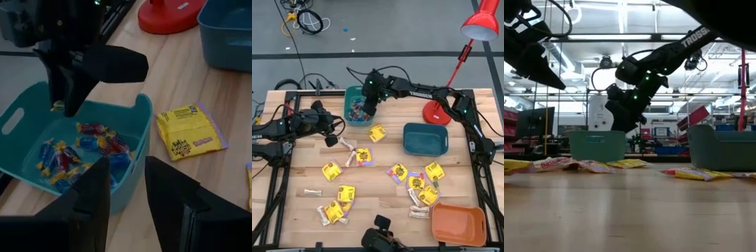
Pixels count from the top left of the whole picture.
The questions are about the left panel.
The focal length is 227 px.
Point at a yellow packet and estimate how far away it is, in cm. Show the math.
Location: (190, 129)
Endpoints: (163, 139), (214, 124)
Apparent size = sqrt((214 - 163)**2 + (139 - 124)**2) = 53 px
Physical size ~ 7.2 cm
Depth = focal length * physical size / apparent size = 227 * 7.2 / 53 = 30.8 cm
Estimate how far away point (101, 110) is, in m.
0.324
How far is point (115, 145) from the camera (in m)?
0.307
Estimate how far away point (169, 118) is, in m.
0.313
